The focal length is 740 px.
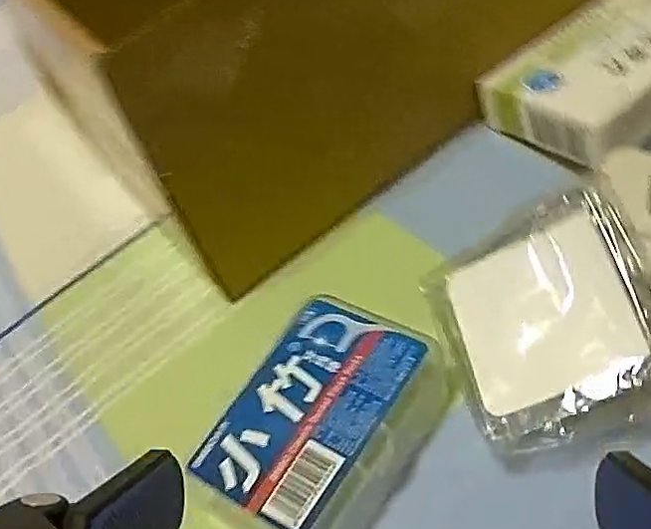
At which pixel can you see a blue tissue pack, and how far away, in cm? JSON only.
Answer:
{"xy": [317, 415], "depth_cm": 22.6}

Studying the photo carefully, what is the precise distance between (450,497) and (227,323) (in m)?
0.12

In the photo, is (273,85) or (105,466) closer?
(273,85)

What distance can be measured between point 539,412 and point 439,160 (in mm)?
150

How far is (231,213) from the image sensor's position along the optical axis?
27.1cm

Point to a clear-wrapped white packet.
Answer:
(550,326)

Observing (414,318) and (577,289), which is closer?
(577,289)

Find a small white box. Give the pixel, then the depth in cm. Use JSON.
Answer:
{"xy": [614, 66], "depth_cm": 30.2}

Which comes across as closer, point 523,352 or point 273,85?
point 523,352

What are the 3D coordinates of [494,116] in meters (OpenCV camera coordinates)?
(0.076, -0.068, 0.327)

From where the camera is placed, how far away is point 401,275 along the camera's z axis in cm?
29.7

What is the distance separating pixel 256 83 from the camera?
0.24m

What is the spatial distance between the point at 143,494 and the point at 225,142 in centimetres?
15.3

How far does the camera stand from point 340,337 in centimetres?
23.9

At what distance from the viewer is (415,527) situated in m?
0.23

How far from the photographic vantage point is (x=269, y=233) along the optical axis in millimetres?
291

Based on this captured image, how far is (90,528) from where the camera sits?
0.320 ft

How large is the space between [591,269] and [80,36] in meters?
0.18

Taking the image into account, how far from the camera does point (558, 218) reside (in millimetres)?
232

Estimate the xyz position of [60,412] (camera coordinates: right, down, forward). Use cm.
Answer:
(-11.3, 6.2, 29.6)
